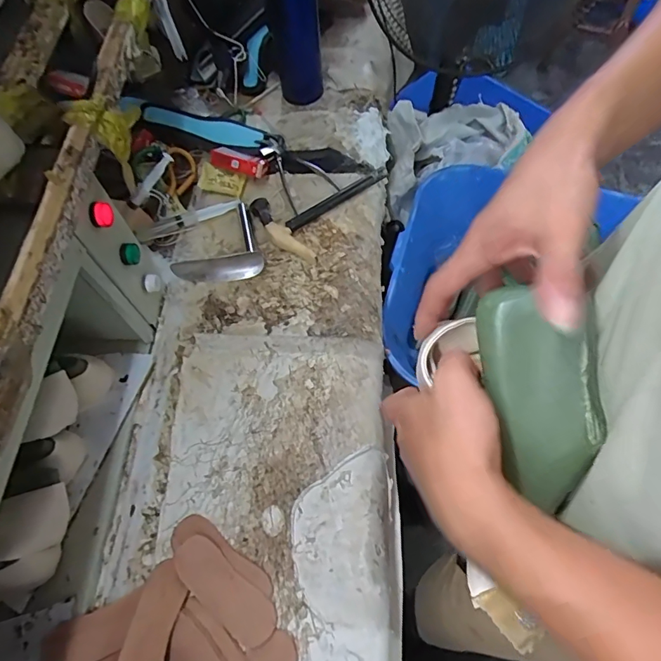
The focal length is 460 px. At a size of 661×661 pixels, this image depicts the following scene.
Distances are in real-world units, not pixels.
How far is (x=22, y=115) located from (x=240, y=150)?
390 mm

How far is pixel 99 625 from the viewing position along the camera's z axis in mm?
515

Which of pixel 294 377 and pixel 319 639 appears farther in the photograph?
pixel 294 377

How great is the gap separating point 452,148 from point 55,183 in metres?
0.79

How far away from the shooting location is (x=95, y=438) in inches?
23.65

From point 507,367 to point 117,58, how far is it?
527 mm

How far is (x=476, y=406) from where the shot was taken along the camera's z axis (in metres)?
0.27

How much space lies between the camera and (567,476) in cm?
29.5

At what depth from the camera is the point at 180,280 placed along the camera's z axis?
27.91 inches

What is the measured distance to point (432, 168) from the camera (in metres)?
0.97

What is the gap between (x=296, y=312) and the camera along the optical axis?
2.254ft

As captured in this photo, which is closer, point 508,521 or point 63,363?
point 508,521

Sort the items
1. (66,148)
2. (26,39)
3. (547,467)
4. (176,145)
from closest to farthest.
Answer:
(547,467), (66,148), (26,39), (176,145)

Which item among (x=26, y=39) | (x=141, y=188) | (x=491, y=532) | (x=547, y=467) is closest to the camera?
(x=491, y=532)

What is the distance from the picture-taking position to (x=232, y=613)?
0.51 metres

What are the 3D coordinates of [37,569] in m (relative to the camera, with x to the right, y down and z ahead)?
(-0.322, 0.263, 0.502)

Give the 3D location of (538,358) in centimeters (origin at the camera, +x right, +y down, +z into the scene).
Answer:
(13.1, 1.8, 28.8)

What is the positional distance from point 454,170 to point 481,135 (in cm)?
14.1

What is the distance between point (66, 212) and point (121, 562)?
0.41 meters

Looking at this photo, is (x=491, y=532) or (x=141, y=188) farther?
(x=141, y=188)

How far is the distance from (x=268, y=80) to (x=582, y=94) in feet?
2.40

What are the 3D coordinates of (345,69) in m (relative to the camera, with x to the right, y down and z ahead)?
(0.030, -0.517, 0.904)

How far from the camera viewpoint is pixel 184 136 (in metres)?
0.79
